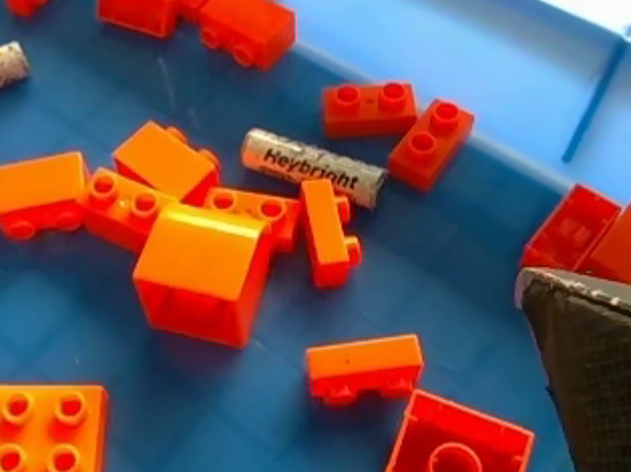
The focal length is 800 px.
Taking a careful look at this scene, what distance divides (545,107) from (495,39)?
0.085 ft

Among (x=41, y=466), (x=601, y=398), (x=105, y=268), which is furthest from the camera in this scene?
(x=105, y=268)

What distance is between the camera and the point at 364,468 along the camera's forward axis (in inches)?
8.54

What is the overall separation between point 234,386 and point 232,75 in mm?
120

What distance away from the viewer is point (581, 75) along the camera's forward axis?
0.238 metres

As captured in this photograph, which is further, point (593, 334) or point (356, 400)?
point (356, 400)

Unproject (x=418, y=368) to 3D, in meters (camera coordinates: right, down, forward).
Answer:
(0.027, 0.036, 0.221)

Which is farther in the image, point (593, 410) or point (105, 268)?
point (105, 268)

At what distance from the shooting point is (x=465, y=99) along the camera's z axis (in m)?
0.266

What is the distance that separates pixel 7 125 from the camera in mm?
281

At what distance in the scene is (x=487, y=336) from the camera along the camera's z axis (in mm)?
238

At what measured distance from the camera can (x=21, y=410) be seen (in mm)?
213

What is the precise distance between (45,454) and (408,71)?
0.547 feet

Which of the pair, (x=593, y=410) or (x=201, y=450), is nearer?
(x=593, y=410)

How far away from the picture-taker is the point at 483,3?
239 mm

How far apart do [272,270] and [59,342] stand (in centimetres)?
7.0

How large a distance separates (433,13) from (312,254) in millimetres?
82

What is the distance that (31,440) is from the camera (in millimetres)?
209

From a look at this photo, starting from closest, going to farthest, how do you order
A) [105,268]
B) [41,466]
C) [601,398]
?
[601,398] < [41,466] < [105,268]

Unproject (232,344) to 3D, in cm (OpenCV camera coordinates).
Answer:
(-2.5, 3.2, 23.4)

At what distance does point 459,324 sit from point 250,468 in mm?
74

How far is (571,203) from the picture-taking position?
250 mm

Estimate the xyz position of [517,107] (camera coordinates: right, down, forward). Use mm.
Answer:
(61, -40, 257)
